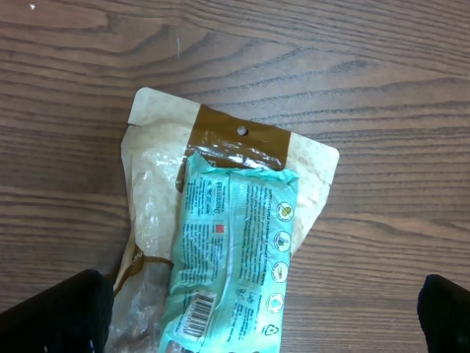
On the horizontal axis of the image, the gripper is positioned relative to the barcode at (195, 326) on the right.
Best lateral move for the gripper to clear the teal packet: right.
